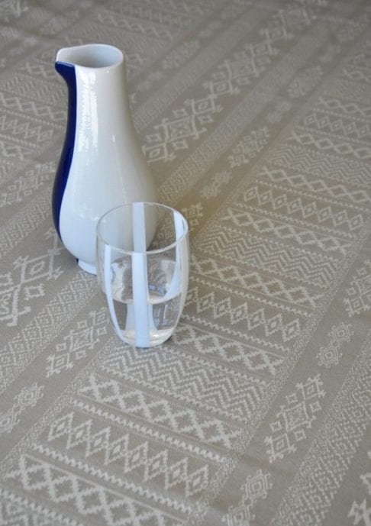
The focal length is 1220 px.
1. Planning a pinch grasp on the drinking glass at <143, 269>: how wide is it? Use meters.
~0.074 m.
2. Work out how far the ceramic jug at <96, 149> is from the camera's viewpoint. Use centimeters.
~102.3 cm.
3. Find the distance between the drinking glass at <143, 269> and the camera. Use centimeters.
~96.2 cm.
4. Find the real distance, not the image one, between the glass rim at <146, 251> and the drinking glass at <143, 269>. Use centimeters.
~3.3 cm.
